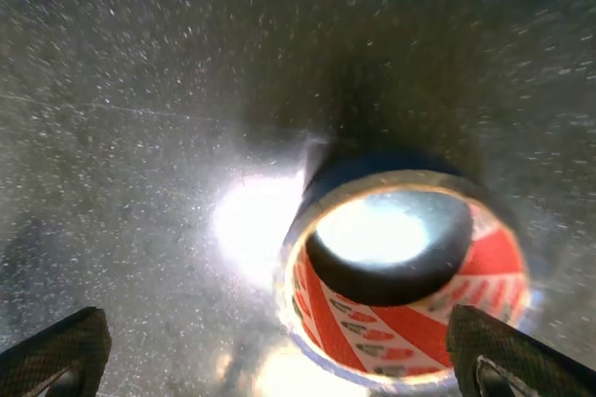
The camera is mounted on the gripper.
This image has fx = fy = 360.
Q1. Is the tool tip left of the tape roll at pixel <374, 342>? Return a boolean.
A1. True

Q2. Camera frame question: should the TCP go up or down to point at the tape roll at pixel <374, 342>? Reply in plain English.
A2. Nudge it down.

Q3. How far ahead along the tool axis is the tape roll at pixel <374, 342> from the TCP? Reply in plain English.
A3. 3.5 cm in the pointing direction.

